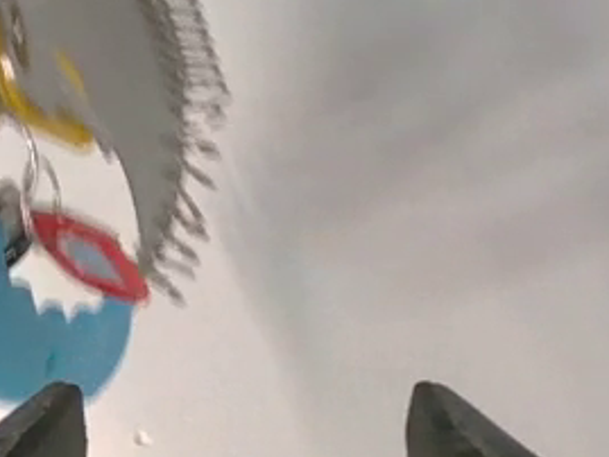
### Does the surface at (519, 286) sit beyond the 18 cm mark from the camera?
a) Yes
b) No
a

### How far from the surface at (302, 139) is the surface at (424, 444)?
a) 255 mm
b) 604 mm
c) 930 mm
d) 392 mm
a

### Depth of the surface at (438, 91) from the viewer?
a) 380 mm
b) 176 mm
a

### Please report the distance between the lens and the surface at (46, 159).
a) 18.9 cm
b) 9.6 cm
a

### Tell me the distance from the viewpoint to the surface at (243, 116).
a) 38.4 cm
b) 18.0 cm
a

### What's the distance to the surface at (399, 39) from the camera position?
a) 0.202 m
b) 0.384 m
b

